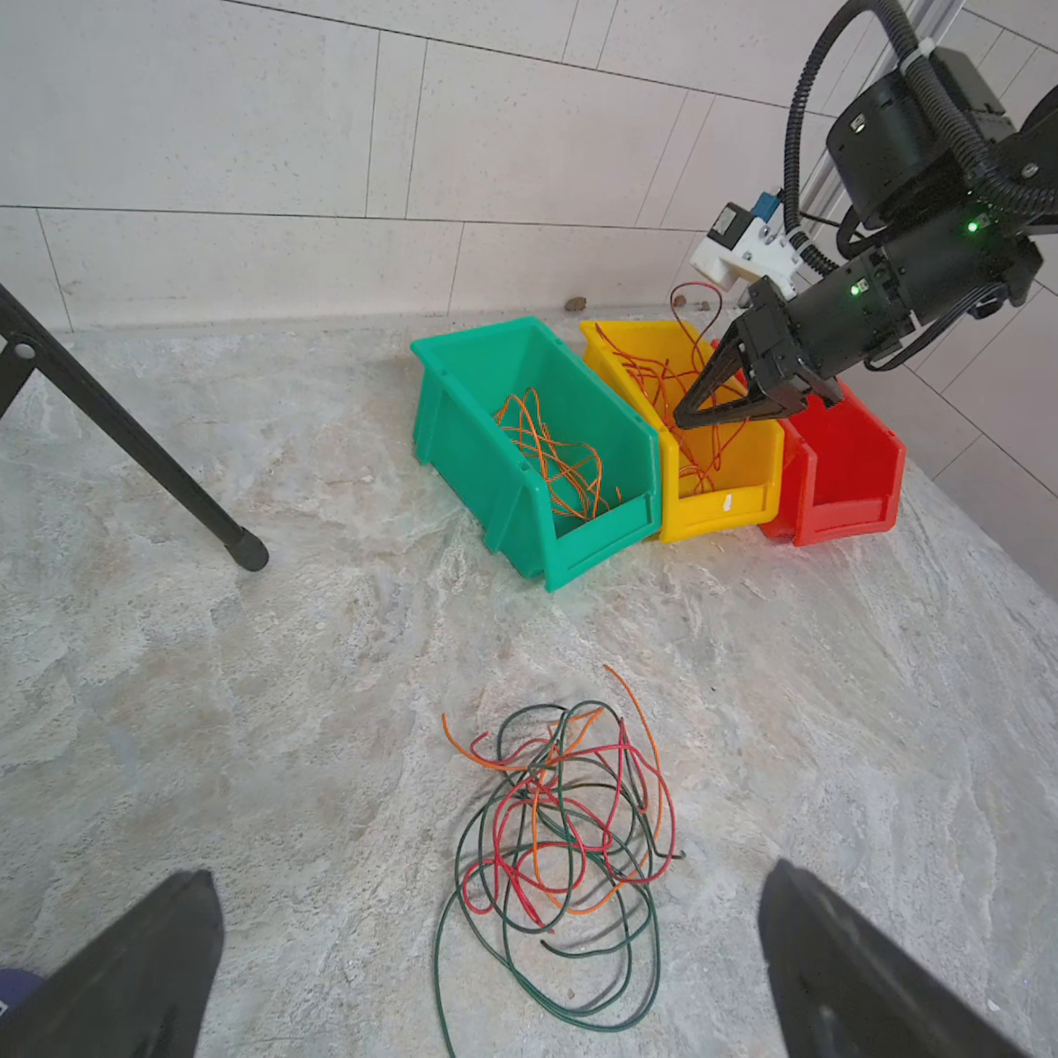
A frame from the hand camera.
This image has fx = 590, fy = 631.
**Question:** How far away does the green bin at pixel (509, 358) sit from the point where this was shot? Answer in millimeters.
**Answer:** Roughly 471 millimeters

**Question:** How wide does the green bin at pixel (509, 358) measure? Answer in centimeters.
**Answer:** Roughly 13.0 centimeters

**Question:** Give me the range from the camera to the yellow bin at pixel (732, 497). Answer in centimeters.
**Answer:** Roughly 45.1 centimeters

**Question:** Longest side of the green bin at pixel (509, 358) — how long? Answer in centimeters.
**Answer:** Roughly 18.7 centimeters

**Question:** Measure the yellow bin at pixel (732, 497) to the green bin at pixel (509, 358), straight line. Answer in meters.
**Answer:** Roughly 0.202 meters

